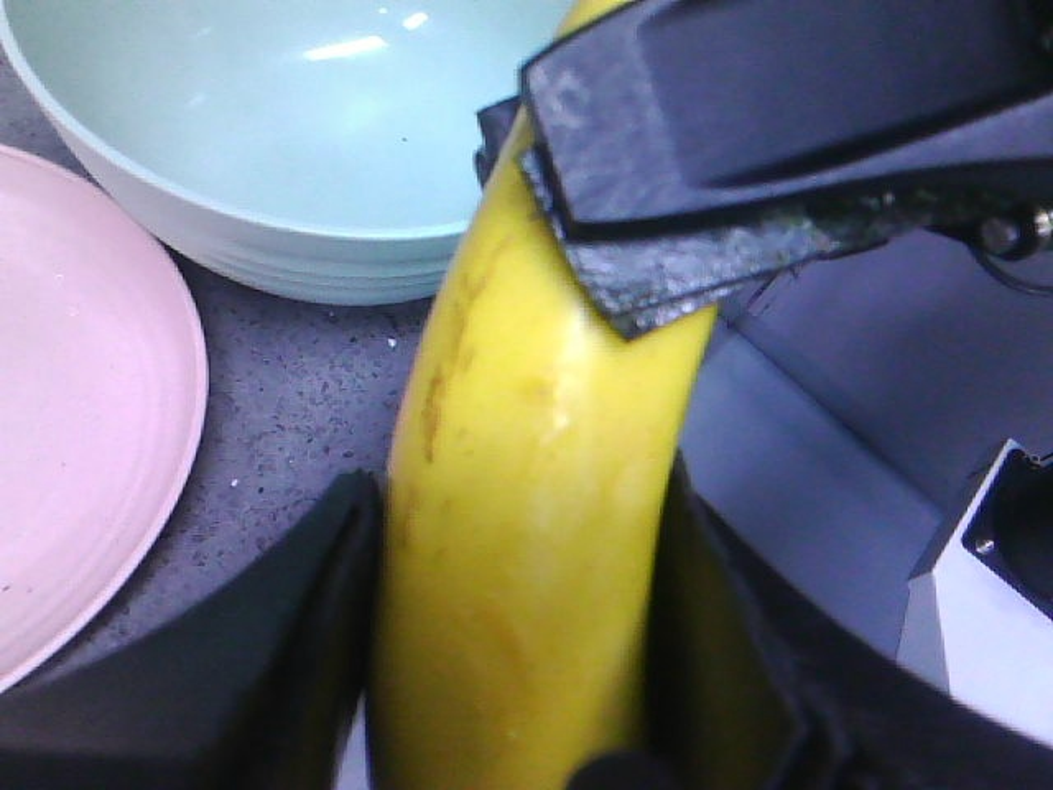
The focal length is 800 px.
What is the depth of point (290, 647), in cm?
8.0
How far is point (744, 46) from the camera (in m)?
0.10
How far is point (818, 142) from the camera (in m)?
0.10
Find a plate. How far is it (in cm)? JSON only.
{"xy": [104, 371], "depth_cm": 26.8}
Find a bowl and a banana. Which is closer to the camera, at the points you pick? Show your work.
Bowl: at (290, 144), depth ≈ 32.5 cm
Banana: at (538, 423), depth ≈ 10.1 cm
Compare the depths: 10.1 < 32.5
Closer to the camera: banana
